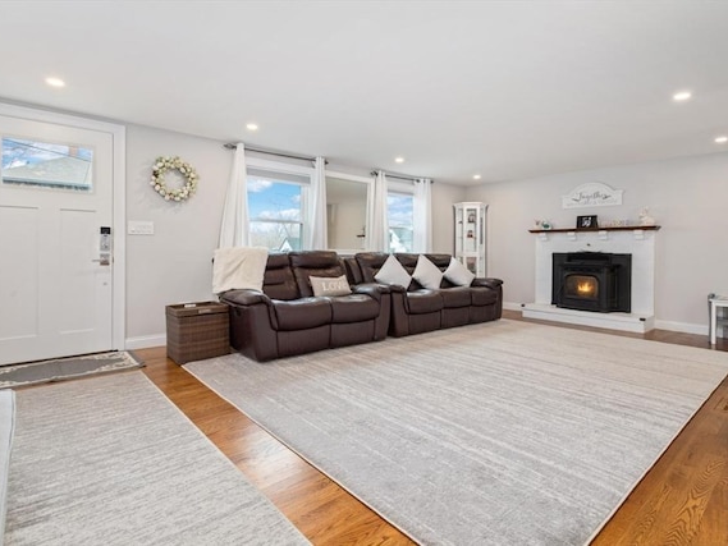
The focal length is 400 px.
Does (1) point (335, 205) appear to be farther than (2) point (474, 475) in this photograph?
Yes

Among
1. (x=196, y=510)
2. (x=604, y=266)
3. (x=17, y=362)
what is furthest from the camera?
(x=604, y=266)

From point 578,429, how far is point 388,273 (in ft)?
11.2

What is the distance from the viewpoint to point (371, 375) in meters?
3.28

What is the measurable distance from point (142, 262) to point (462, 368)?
3428 mm

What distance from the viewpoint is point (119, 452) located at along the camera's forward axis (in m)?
2.06

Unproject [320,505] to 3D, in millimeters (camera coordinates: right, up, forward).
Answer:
(-171, -931, 1627)

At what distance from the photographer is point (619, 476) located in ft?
5.86

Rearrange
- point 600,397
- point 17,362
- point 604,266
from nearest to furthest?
point 600,397
point 17,362
point 604,266

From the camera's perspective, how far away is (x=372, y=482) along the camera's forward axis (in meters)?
1.77

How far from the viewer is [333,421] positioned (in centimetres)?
241

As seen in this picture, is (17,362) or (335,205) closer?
(17,362)

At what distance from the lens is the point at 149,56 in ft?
9.13

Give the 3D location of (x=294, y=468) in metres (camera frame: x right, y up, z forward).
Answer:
(-0.32, -0.92, 1.91)

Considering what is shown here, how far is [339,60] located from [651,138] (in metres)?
3.78

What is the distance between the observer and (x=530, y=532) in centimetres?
143

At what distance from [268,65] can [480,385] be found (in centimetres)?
278

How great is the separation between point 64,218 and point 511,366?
14.3 feet

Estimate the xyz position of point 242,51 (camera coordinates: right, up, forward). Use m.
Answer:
(-0.79, 1.45, 2.68)

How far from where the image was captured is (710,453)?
200 cm

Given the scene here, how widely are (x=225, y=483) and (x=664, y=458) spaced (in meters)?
2.10

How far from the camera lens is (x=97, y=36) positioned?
2542 millimetres

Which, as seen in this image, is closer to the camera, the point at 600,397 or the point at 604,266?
the point at 600,397
